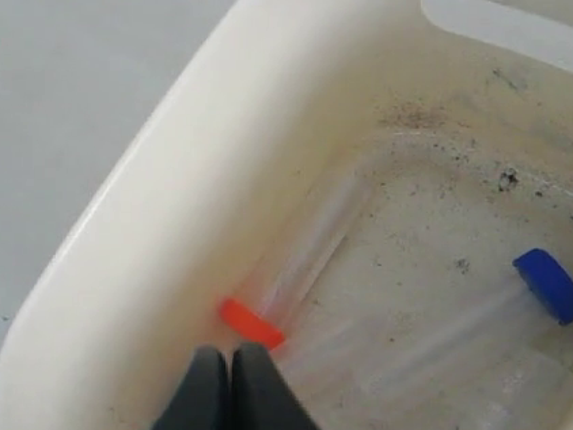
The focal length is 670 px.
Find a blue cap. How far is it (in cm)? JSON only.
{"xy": [542, 271], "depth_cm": 30.7}
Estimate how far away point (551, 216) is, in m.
0.32
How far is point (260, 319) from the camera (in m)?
0.35
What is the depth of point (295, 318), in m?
0.35
